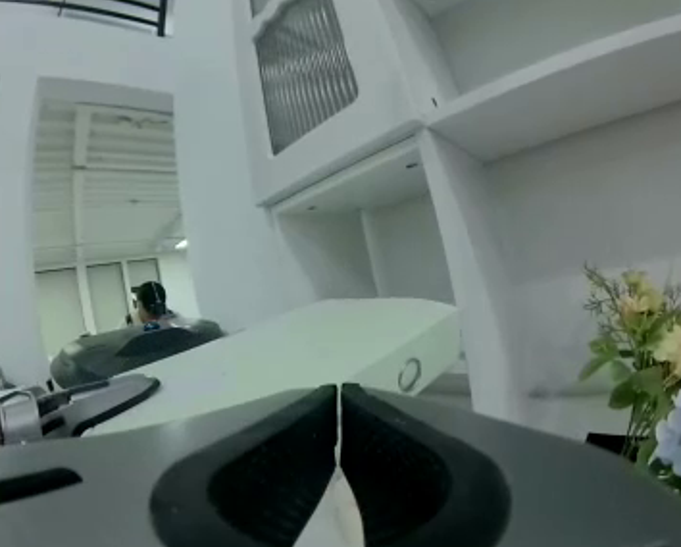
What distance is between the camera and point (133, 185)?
2448 millimetres

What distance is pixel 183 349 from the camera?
2.181 ft

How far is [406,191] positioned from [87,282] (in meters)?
5.537

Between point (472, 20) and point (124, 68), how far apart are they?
1.701 metres

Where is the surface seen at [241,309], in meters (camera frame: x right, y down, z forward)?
(-0.357, 0.132, 1.026)

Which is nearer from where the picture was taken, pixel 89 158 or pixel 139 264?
pixel 89 158

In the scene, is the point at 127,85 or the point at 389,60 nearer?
the point at 389,60

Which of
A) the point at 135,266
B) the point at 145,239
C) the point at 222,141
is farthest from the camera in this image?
the point at 135,266

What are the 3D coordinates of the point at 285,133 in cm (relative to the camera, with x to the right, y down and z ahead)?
(-7.9, -19.8, 38.2)

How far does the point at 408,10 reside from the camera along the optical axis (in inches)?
12.82

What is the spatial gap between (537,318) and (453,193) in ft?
0.993

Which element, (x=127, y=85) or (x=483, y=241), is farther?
(x=127, y=85)

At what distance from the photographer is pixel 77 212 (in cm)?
251.0

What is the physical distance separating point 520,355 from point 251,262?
31.09 inches

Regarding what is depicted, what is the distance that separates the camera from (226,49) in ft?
2.895

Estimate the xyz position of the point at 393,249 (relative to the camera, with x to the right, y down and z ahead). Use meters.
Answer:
(0.104, -0.046, 0.562)

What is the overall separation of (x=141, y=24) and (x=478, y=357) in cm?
246.6

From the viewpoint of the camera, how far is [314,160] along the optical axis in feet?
1.131

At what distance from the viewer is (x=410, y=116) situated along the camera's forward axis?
0.829ft

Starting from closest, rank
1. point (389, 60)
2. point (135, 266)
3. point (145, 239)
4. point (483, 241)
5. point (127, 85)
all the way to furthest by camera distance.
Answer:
point (389, 60) < point (483, 241) < point (127, 85) < point (145, 239) < point (135, 266)

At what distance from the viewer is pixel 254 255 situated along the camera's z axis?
2.981 feet

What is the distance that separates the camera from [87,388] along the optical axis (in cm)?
18.5

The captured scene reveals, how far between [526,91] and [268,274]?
2.578 feet
